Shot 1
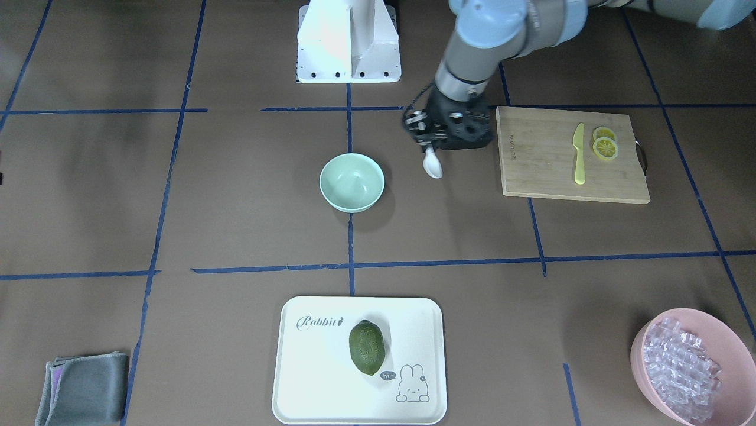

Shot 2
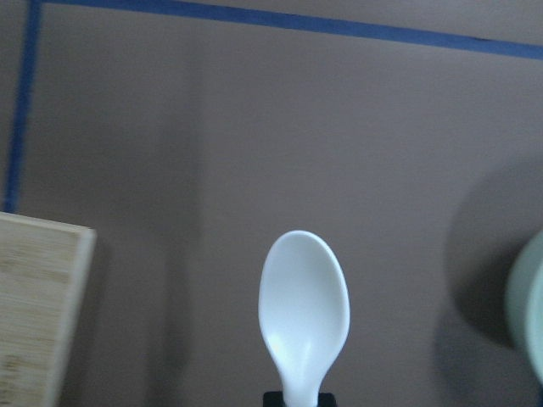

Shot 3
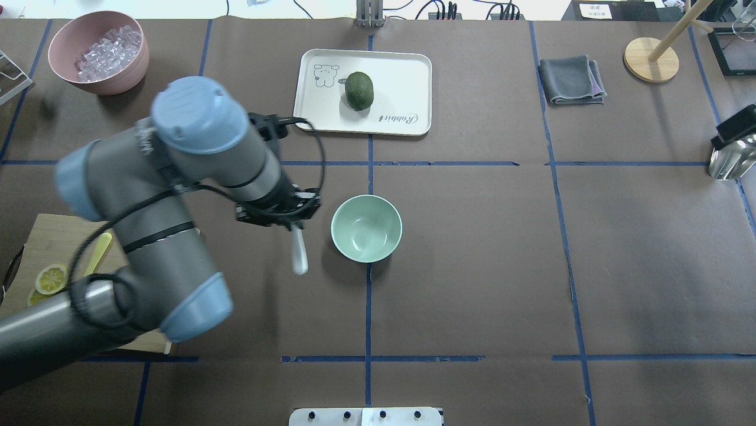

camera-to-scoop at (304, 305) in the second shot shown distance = 15.8 centimeters
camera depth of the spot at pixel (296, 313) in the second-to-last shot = 15.7 centimeters
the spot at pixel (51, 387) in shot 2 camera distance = 25.1 centimeters
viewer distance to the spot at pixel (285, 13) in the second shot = 26.9 centimeters
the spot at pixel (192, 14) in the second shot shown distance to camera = 26.4 centimeters
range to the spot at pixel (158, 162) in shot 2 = 26.7 centimeters
